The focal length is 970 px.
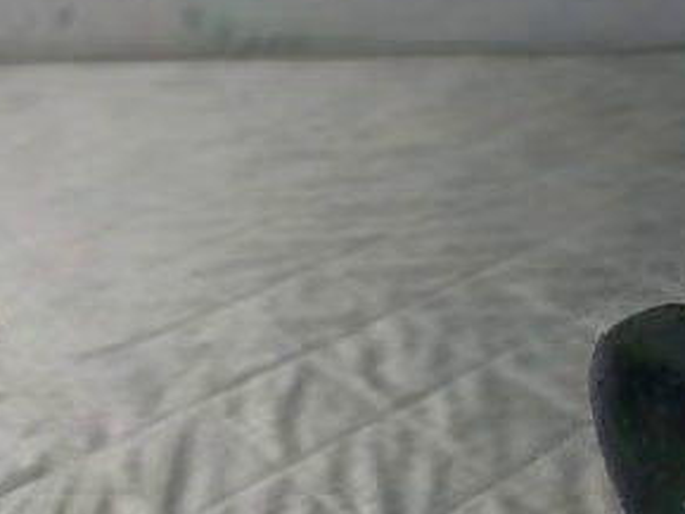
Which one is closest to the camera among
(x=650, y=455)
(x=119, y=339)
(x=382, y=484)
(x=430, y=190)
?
(x=650, y=455)

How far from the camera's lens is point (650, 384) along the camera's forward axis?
0.306 feet

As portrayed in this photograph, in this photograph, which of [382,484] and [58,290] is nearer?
[382,484]

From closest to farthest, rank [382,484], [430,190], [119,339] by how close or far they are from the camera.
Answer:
[382,484] < [119,339] < [430,190]

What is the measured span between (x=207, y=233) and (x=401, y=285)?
0.655ft

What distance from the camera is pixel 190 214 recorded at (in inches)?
36.91

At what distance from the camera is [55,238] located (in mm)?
905

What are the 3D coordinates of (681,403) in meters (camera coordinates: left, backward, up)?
(-0.029, -0.087, -0.013)

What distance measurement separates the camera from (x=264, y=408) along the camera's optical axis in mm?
692

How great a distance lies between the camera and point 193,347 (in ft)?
2.477

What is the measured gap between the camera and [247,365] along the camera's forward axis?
0.733 meters

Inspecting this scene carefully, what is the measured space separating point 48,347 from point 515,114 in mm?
595

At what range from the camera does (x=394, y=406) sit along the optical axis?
2.269 ft

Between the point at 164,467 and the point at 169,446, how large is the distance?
22mm

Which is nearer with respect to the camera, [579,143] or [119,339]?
[119,339]

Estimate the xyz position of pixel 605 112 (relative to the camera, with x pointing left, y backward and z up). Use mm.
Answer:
(-282, -1101, 157)

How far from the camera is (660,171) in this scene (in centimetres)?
98.4

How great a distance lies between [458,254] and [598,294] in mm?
123

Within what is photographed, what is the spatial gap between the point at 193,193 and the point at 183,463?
0.393 m

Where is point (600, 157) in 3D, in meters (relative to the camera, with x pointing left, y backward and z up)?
(-0.255, -1.013, 0.099)

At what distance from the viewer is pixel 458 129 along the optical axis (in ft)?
3.548

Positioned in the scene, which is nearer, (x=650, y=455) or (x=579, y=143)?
(x=650, y=455)

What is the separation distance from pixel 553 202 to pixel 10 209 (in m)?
0.535
